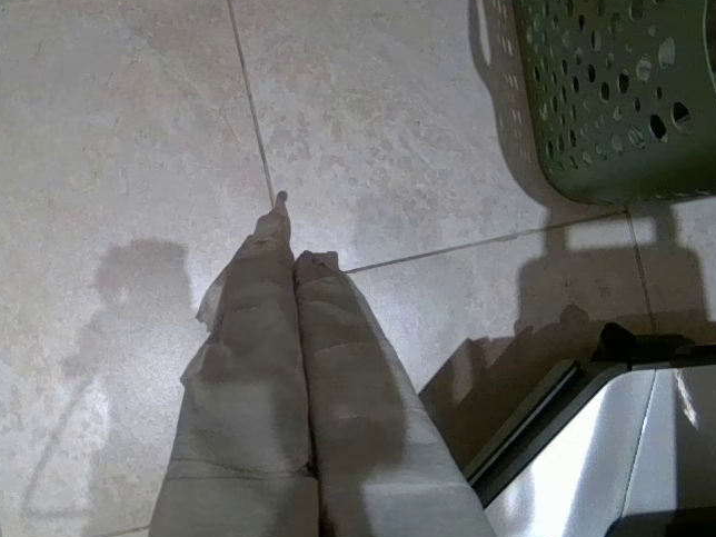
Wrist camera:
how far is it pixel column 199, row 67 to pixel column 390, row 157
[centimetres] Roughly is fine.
20 centimetres
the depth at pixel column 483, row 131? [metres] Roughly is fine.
0.71 metres
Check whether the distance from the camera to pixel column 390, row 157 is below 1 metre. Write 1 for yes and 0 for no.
1
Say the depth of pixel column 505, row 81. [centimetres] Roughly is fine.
71 centimetres
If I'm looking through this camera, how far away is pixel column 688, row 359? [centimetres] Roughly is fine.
47 centimetres
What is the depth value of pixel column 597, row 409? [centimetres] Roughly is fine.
45 centimetres
